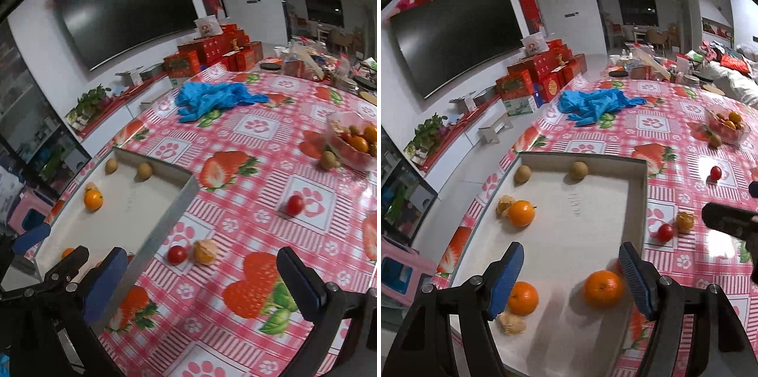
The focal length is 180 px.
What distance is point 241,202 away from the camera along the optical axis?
0.220 metres

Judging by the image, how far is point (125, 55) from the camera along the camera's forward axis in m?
1.455

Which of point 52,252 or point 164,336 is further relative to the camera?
point 52,252

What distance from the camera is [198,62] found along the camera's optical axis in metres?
1.481

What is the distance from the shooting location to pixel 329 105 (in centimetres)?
29.2

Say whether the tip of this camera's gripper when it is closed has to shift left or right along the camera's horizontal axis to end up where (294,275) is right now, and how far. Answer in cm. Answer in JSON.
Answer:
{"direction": "right", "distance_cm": 4.6}

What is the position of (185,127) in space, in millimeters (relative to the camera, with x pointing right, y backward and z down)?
(-7, -363, -131)

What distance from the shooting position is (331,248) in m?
0.146

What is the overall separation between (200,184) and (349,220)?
0.216m

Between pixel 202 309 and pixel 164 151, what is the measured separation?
0.271 meters

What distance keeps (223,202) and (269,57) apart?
966mm

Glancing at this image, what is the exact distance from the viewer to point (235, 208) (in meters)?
0.218

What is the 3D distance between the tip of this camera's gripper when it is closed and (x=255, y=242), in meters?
0.089

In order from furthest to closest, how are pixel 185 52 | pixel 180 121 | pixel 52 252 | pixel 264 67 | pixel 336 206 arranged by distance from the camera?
1. pixel 185 52
2. pixel 264 67
3. pixel 180 121
4. pixel 52 252
5. pixel 336 206

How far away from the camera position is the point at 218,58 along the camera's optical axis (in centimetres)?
166.8

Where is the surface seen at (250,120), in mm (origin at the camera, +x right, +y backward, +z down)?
(120, -317, -135)

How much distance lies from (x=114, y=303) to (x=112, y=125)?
1601mm

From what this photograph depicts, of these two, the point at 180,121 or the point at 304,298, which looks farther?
the point at 180,121

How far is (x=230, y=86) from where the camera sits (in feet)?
1.202

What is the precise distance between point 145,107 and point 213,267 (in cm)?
170.4

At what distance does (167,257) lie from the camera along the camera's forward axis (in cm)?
19.3

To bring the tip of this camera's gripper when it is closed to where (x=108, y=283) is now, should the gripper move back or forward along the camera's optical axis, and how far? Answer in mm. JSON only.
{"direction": "back", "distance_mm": 46}

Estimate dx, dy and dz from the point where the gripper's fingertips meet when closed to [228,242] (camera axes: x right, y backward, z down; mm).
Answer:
(36, -68, 18)

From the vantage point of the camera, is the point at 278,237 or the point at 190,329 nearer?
the point at 190,329

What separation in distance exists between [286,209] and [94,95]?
1.763 meters

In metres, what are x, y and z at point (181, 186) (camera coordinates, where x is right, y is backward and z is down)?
(-0.010, -0.259, -0.002)

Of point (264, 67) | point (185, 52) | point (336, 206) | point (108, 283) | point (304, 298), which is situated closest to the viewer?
point (304, 298)
